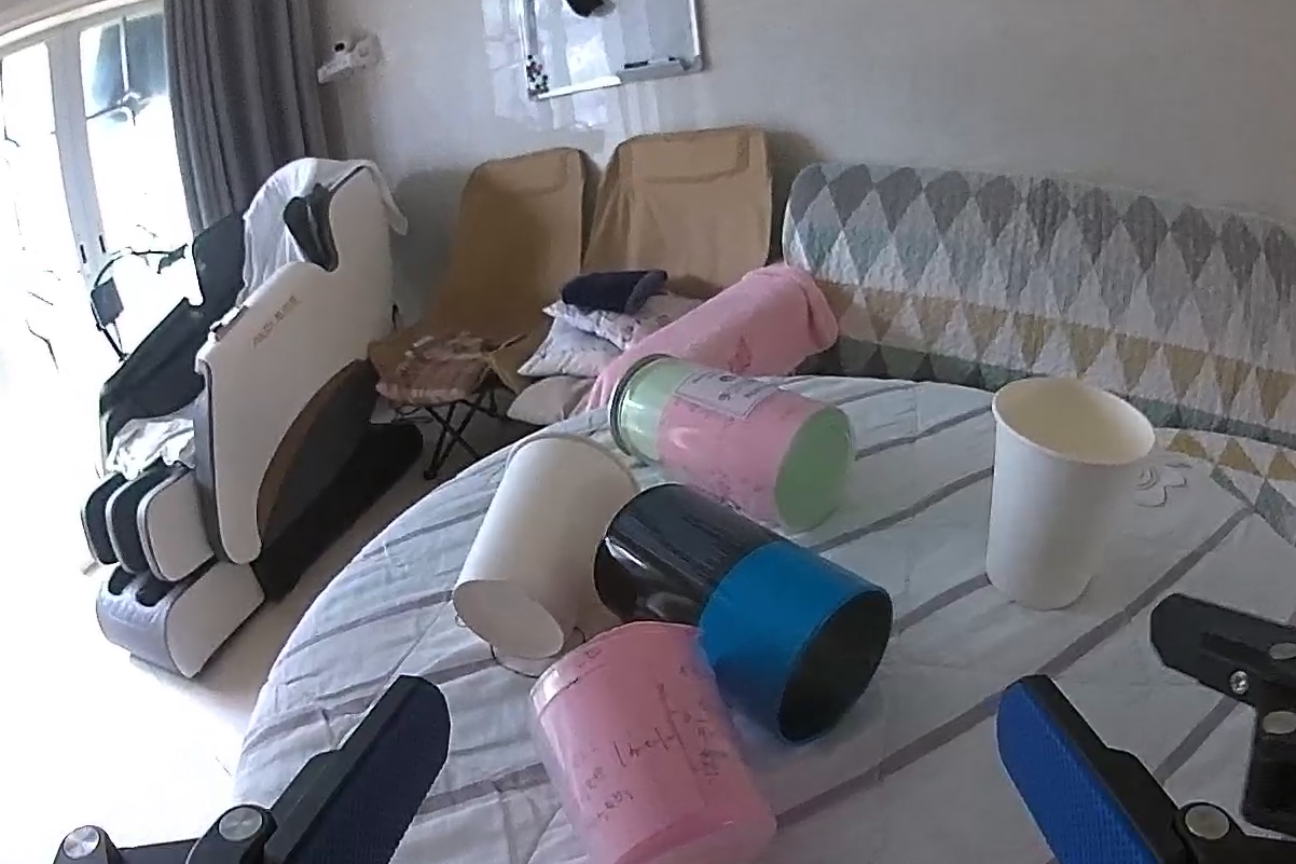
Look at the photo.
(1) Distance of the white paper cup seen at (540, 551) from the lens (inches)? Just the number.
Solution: 10.5
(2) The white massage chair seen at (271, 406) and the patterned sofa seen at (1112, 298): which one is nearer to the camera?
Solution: patterned sofa
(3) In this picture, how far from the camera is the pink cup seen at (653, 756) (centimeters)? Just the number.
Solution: 17.0
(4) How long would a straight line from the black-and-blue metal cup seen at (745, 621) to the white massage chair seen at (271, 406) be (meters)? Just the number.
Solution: 1.581
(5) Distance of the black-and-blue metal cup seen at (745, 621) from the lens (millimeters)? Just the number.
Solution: 218
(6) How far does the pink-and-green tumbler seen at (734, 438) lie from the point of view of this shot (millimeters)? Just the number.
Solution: 333
